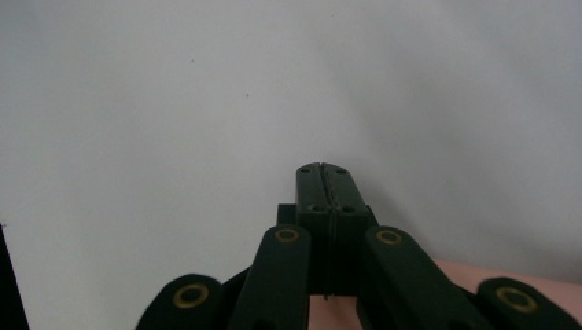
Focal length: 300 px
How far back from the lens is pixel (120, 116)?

Estimated at 5.7 in.

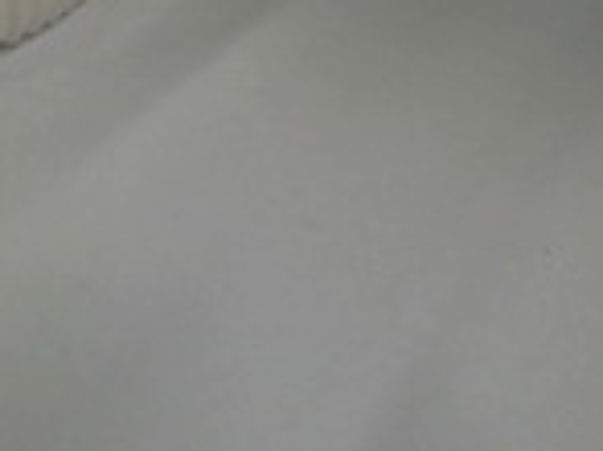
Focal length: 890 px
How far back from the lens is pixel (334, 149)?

Estimated at 9.9 in.

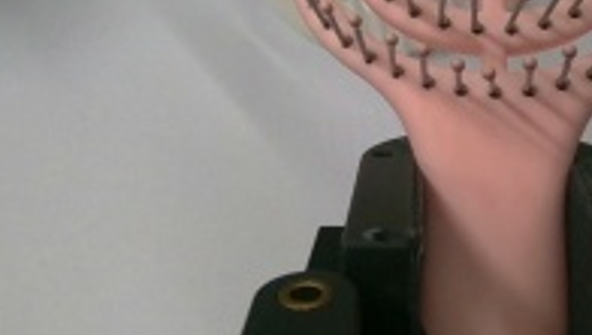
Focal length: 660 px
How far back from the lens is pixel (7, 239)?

Estimated at 11.2 in.

